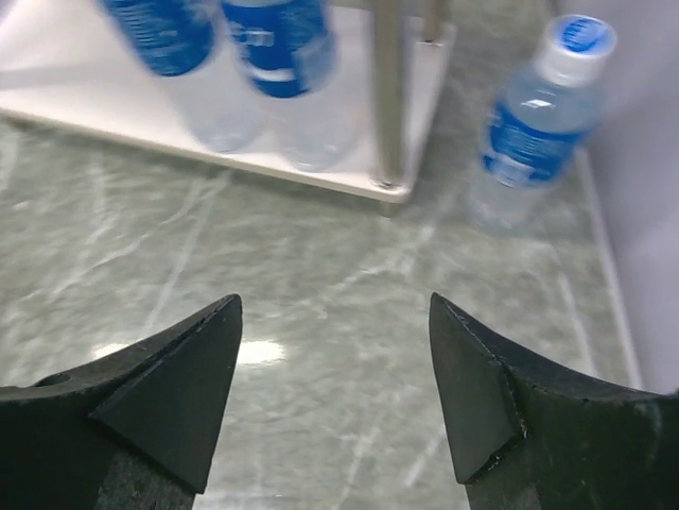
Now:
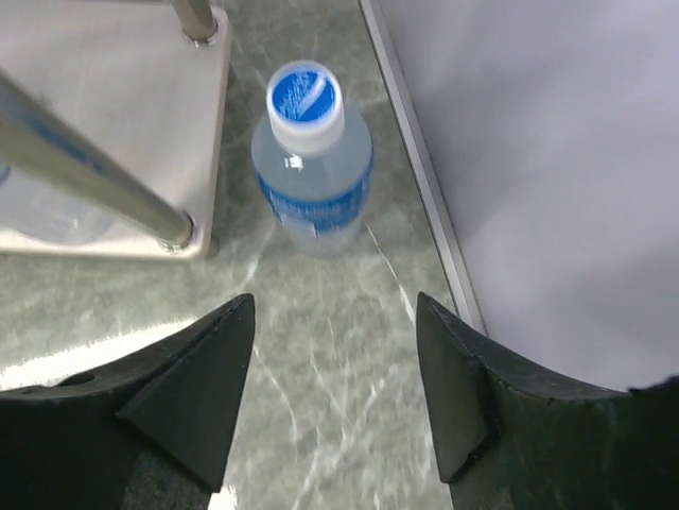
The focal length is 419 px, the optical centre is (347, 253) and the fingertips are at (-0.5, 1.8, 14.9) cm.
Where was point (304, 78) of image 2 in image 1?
[590, 23]
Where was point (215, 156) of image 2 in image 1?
[428, 127]
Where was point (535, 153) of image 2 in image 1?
out of view
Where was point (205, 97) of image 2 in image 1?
[428, 82]
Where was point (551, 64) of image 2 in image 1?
out of view
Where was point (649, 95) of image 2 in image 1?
out of view
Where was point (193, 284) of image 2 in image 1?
[376, 234]
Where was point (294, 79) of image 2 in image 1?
[578, 22]
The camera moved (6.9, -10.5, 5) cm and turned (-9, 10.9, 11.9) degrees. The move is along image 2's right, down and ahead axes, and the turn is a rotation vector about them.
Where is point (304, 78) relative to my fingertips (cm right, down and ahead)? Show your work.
Match in image 1: (590, 23)
Lens distortion: small
Corrected for the turn = (590, 23) rotated by (9, -10.9, -11.9) degrees = (455, -88)
Shift in y = -88 - 78 = -166 px
Pixels from centre = -88 - 253 = -341 px
Depth = (focal length * move down - pixels from centre * move ahead) / shift = (419 * (-10.5) - (-341) * 5) / (-166) = (-4399.5 - (-1705)) / (-166) = -2694.5 / (-166) = 16.2 cm
Right of the camera = (x - centre x) * depth / focal length = (304 - 347) * 16.2 / 419 = -1.7 cm
Down from the camera = (y - centre y) * depth / focal length = (78 - 253) * 16.2 / 419 = -6.8 cm
From the fingertips = (right, down, depth) - fingertips = (-1.7, -6.8, 16.2) - (-0.5, 1.8, 14.9) = (-1.2, -8.6, 1.3) cm
Would the fingertips close on that exact spot? no
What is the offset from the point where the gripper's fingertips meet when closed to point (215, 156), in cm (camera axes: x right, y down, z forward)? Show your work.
Match in image 1: (428, 127)
Lens distortion: small
Corrected for the turn = (428, 127) rotated by (9, -10.9, -11.9) degrees = (314, 47)
Shift in y = 47 - 156 = -109 px
Pixels from centre = 47 - 253 = -206 px
Depth = (focal length * move down - pixels from centre * move ahead) / shift = (419 * (-10.5) - (-206) * 5) / (-109) = (-4399.5 - (-1030)) / (-109) = -3369.5 / (-109) = 30.9 cm
Right of the camera = (x - centre x) * depth / focal length = (215 - 347) * 30.9 / 419 = -9.7 cm
Down from the camera = (y - centre y) * depth / focal length = (156 - 253) * 30.9 / 419 = -7.2 cm
From the fingertips = (right, down, depth) - fingertips = (-9.7, -7.2, 30.9) - (-0.5, 1.8, 14.9) = (-9.2, -9.0, 16.0) cm
Would the fingertips close on that exact spot? no
